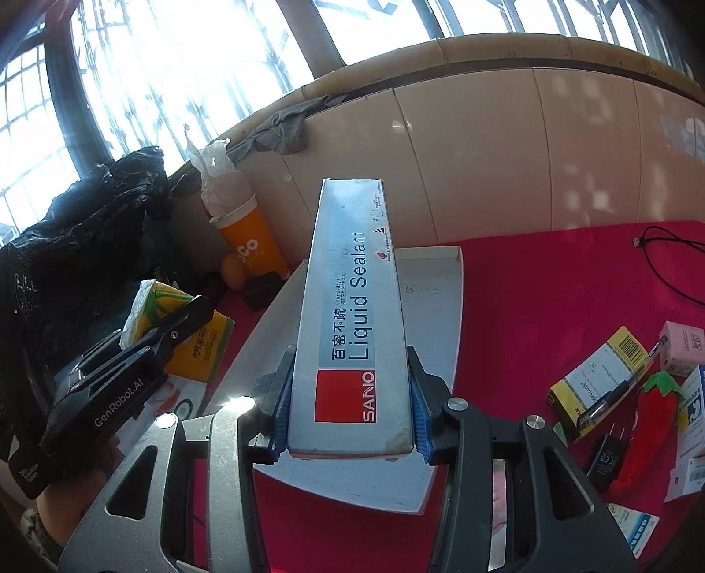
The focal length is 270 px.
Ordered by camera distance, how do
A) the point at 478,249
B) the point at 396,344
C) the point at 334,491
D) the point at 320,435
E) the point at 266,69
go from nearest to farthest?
the point at 320,435 → the point at 396,344 → the point at 334,491 → the point at 478,249 → the point at 266,69

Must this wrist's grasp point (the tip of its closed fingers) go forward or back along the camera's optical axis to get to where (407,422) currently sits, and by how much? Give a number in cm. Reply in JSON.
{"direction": "back", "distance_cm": 4.7}

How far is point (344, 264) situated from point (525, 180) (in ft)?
1.127

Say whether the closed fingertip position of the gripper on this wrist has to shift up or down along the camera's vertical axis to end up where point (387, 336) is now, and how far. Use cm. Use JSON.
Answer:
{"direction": "up", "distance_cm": 1.8}

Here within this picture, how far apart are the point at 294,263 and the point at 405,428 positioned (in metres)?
0.477

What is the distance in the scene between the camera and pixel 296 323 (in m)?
0.390

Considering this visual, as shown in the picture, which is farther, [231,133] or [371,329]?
[231,133]

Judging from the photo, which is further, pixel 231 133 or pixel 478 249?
pixel 231 133

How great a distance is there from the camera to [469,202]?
0.361m

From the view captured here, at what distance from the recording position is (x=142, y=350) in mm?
101

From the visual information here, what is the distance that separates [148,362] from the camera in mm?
99

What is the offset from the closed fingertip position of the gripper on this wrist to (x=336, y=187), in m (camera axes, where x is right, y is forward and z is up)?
(-0.009, 0.045, 0.104)

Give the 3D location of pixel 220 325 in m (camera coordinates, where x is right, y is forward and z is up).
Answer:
(-0.090, 0.175, -0.027)

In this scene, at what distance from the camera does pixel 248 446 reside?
0.210 ft

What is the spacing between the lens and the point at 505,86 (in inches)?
9.16

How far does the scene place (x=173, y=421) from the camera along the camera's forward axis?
62 millimetres

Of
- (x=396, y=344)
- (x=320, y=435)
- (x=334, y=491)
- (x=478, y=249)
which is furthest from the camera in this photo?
(x=478, y=249)

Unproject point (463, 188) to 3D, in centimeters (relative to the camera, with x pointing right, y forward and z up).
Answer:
(16.5, 35.0, 14.4)

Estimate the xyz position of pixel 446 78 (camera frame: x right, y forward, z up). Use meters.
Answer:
(0.124, 0.253, 0.267)

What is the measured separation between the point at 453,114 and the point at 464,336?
280mm

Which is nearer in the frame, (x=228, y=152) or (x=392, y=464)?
(x=392, y=464)

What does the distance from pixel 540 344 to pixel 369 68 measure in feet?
1.351

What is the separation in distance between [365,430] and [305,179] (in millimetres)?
403

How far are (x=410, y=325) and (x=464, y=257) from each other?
145 millimetres

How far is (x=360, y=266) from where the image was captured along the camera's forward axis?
127 mm

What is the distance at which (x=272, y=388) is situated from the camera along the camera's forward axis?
0.086 m

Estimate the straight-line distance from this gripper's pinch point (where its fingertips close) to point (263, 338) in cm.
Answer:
25.7
